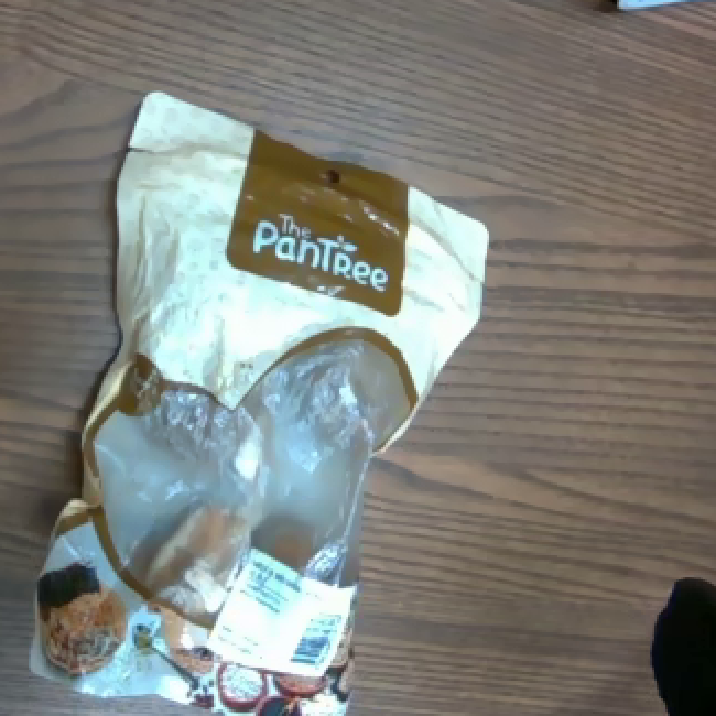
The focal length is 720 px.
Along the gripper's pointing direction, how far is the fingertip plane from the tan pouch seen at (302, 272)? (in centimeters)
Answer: about 17.9 centimeters
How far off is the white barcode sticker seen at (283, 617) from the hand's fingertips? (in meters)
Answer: about 0.181 meters
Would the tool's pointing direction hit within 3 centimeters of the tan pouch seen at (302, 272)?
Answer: yes
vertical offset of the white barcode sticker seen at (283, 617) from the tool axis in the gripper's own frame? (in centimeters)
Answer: down by 12.9 centimeters
